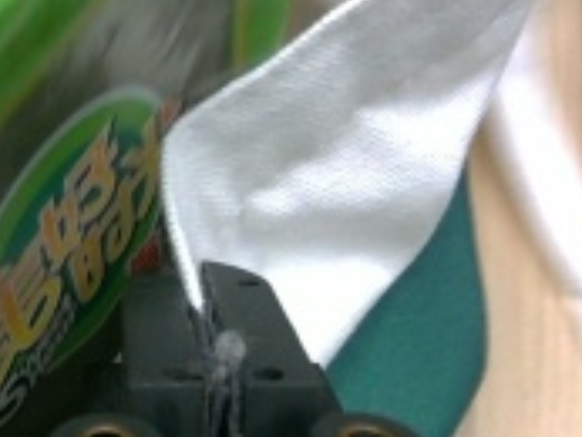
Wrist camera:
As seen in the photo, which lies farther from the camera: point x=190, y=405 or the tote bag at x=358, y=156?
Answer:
The tote bag at x=358, y=156 is deeper.
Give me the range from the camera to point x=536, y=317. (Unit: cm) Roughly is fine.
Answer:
It's roughly 21cm from the lens.
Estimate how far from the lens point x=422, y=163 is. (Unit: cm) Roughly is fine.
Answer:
17cm from the camera.
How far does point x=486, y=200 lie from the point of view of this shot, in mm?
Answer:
234mm.
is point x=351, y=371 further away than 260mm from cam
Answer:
no
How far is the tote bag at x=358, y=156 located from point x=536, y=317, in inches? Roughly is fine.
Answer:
I get 3in.
